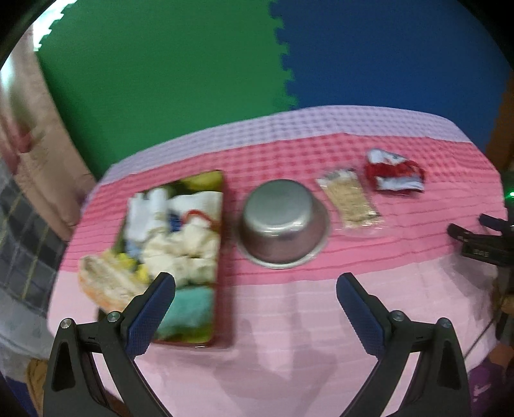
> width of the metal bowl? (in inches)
4.2 inches or so.
